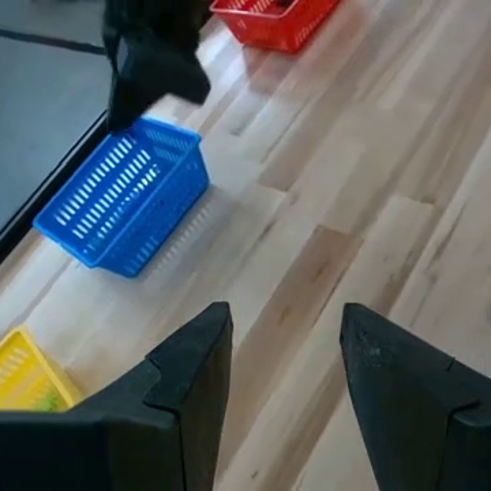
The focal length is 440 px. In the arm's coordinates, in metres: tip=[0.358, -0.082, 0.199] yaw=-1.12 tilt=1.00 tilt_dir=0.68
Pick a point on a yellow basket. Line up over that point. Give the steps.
Yellow basket: at (19, 382)
Spot straight below the gripper: (382, 463)
Gap right in the picture ≈ -0.290 m
Gap up in the picture ≈ 0.076 m
Picture right, in the arm's axes = (cos(yaw), sin(yaw)) = (cos(-1.12), sin(-1.12)) = (0.436, -0.900)
Picture up, in the arm's axes = (-sin(yaw), cos(yaw)) = (0.900, 0.436)
Move = gap right · picture right + gap up · picture up = -0.290 · (0.436, -0.900) + 0.076 · (0.900, 0.436) = (-0.058, 0.294) m
Goal = tip + move = (0.358, -0.082) + (-0.058, 0.294) = (0.300, 0.212) m
Distance to move = √((-0.058)² + 0.294²) = 0.300 m
Already lined up (within 0.02 m)? 0.300 ≥ 0.02, so no
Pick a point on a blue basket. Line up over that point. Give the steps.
Blue basket: at (113, 216)
Spot straight below the gripper: (382, 463)
Gap right in the picture ≈ -0.240 m
Gap up in the picture ≈ 0.256 m
Picture right, in the arm's axes = (cos(yaw), sin(yaw)) = (cos(-1.12), sin(-1.12)) = (0.436, -0.900)
Picture up, in the arm's axes = (-sin(yaw), cos(yaw)) = (0.900, 0.436)
Move = gap right · picture right + gap up · picture up = -0.240 · (0.436, -0.900) + 0.256 · (0.900, 0.436) = (0.126, 0.328) m
Goal = tip + move = (0.358, -0.082) + (0.126, 0.328) = (0.484, 0.246) m
Distance to move = √(0.126² + 0.328²) = 0.351 m
Already lined up (within 0.02 m)? 0.351 ≥ 0.02, so no
